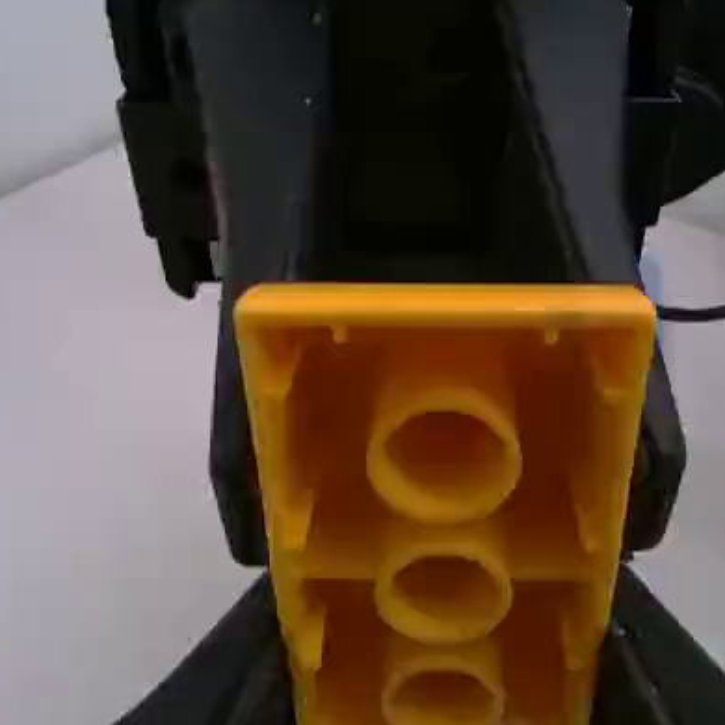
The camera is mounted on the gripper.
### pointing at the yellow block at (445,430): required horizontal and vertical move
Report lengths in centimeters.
left: 0 cm / up: 3 cm

